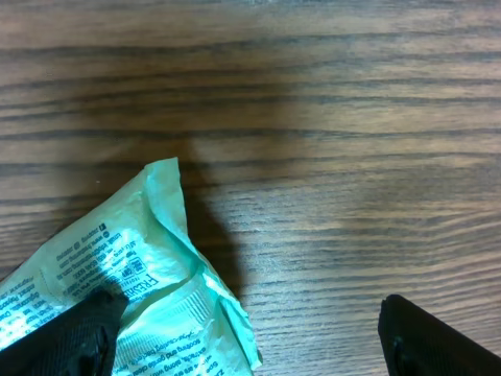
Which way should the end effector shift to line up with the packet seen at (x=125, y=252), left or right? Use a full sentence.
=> With the gripper as reference, the packet seen at (x=125, y=252) sits to the left.
